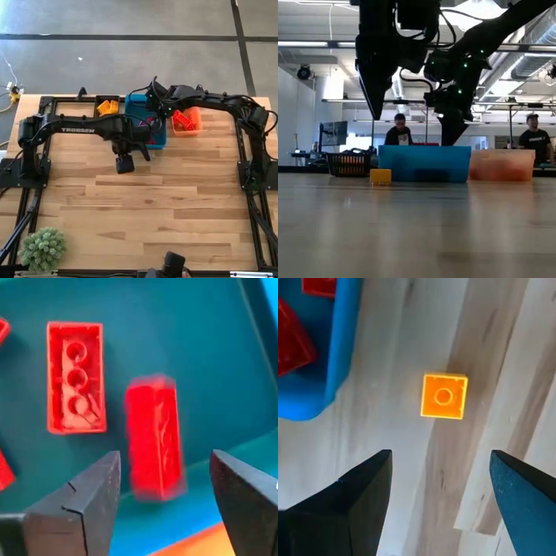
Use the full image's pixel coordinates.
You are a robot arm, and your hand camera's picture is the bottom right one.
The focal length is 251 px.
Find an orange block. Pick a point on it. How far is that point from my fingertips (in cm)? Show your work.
Where the fingertips would meet: at (445, 463), depth ≈ 11.0 cm
Orange block: at (443, 396), depth ≈ 19.2 cm
Forward = object depth - fingertip depth = 19.2 - 11.0 = 8.2 cm
Right of the fingertips ≈ 0.6 cm
Down from the fingertips ≈ -3.7 cm
Distance = √(forward² + right² + down²) = √(8.2² + 0.6² + (-3.7)²) = 9.0 cm
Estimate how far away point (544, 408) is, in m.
0.215
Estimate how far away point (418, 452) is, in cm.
22.9
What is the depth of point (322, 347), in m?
0.201
